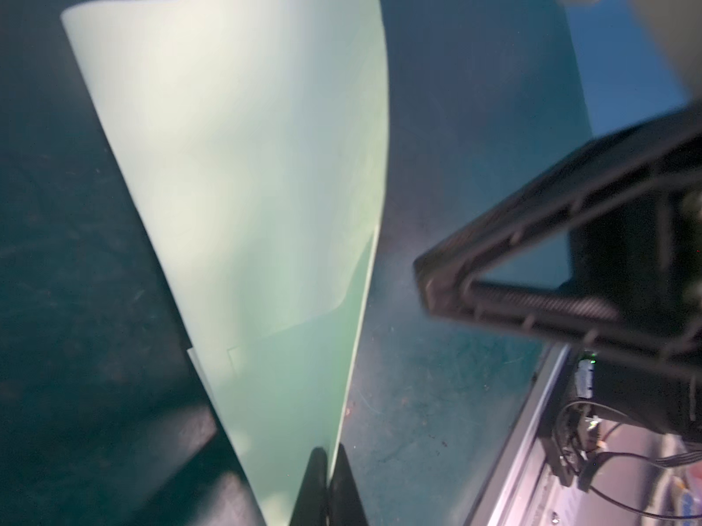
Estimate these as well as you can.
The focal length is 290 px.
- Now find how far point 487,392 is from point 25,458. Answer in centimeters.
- 23.7 cm
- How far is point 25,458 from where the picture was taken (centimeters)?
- 7.0 cm
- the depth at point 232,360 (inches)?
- 4.2 in
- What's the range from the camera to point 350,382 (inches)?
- 5.5 in
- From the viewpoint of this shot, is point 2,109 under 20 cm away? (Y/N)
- Y
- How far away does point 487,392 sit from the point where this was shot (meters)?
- 0.215 m
